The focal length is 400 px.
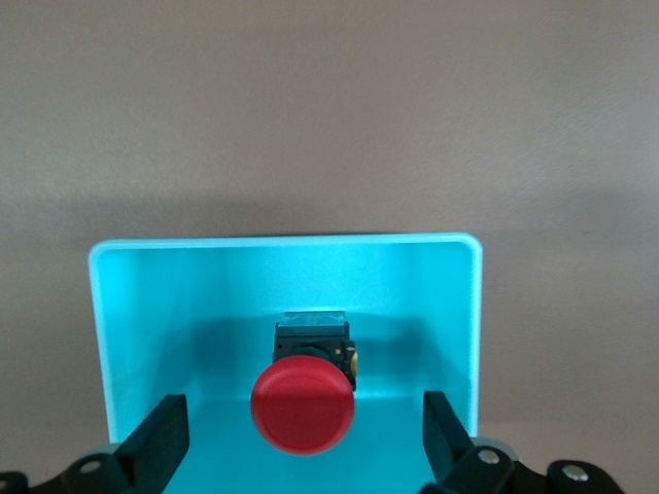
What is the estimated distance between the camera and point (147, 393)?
0.583ft

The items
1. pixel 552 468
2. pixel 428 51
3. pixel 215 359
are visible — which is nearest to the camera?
pixel 552 468

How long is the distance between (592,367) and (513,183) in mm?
115

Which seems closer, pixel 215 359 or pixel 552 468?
pixel 552 468

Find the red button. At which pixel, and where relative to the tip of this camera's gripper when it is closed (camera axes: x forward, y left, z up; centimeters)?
[304, 406], offset (-2.0, 0.0, 0.6)

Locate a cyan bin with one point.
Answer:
[288,244]

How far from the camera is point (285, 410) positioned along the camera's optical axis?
145 millimetres

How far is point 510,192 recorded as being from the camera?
0.210 meters

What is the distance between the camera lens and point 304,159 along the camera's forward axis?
209 mm

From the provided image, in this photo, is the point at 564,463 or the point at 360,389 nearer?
the point at 564,463

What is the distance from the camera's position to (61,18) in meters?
0.201

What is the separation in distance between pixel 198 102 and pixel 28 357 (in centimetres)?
17.6

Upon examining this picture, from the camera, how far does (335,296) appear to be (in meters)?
0.220

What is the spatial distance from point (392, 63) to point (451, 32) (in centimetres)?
3.3

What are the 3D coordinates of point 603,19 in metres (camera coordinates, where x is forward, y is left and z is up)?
(0.197, -0.135, 0.116)

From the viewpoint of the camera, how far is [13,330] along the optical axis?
0.741ft

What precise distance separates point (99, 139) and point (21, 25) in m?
0.066

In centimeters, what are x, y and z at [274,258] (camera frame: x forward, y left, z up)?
(21.7, 3.2, -0.4)

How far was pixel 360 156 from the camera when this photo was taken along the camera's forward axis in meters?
0.209
